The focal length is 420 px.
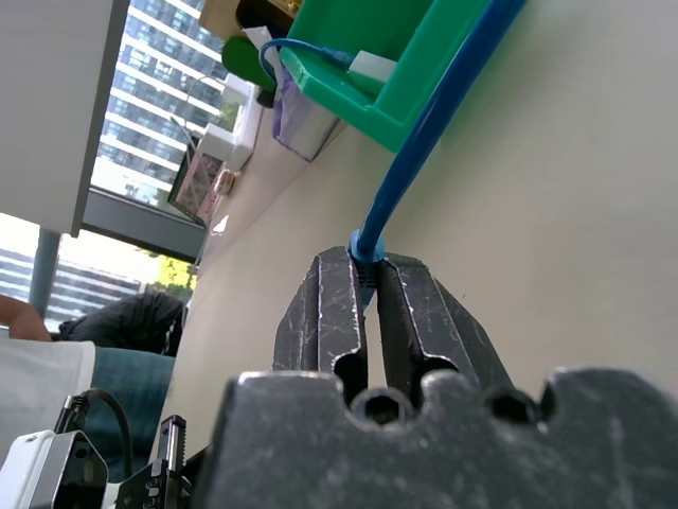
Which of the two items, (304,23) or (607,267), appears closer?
(607,267)

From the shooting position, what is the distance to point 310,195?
0.402 metres

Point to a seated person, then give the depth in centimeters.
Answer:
[64,361], 85.9 centimeters

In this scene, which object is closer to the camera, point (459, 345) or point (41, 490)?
point (459, 345)

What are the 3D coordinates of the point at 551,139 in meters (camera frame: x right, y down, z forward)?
(0.087, -0.045, 0.169)

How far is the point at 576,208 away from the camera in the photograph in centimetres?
15.0

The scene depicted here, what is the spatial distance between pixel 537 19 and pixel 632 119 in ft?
0.284

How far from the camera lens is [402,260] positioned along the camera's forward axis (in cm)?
9.0

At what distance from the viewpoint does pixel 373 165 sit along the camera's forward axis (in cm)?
30.4

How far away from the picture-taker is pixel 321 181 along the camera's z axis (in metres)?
0.390

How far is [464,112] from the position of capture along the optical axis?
8.91 inches

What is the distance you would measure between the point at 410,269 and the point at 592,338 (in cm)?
8.3

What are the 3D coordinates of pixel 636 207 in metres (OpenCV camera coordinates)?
(0.095, -0.014, 0.131)

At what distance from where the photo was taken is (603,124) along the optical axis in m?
0.150

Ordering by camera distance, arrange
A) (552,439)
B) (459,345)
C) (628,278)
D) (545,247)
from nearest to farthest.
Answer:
(552,439) → (459,345) → (628,278) → (545,247)

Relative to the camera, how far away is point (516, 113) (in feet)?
0.628

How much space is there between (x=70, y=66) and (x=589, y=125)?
0.848m

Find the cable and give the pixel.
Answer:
(429, 143)

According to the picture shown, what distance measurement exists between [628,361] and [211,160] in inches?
25.52
